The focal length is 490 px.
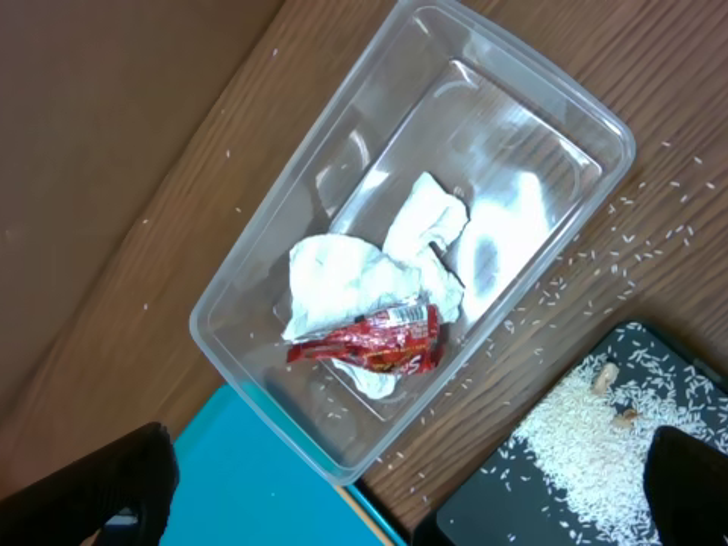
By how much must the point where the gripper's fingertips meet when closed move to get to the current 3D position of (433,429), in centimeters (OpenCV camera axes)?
(5.4, 10.5, 33.9)

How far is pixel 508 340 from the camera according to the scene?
15.83 inches

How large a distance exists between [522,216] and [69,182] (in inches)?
15.87

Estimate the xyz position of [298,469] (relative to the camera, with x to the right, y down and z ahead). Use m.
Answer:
(-0.063, 0.193, 0.491)

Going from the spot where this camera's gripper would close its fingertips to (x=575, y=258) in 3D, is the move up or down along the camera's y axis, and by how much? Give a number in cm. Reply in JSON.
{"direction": "up", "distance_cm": 4.6}

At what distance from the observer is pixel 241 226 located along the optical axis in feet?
1.668

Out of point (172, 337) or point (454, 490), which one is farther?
point (172, 337)

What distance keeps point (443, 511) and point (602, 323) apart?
0.215m

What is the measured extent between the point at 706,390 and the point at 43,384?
71.8 centimetres

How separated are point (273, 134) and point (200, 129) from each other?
3.52 inches

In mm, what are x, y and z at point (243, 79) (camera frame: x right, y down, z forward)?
(-118, -192, 498)

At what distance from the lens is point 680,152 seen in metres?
0.342

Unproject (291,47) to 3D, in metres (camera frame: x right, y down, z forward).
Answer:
(-0.067, -0.214, 0.473)

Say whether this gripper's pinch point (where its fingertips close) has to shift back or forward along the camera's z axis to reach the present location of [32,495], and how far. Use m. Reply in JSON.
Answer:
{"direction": "back", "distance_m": 0.025}

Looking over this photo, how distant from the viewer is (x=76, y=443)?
625mm

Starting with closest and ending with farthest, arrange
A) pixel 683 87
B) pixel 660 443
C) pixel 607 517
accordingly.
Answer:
pixel 660 443
pixel 683 87
pixel 607 517

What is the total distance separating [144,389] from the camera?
0.574 m

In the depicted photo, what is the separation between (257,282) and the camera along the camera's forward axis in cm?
43.8

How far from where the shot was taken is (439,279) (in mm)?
406

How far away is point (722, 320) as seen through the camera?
0.336 metres

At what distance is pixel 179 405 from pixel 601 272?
45.1cm

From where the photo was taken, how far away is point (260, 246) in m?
0.396

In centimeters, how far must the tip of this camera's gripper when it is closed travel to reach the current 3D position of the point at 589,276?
32.8

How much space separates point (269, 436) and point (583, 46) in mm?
452

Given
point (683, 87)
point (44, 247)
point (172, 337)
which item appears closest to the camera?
point (683, 87)

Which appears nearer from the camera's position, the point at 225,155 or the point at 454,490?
the point at 454,490

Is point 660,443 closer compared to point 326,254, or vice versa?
point 660,443
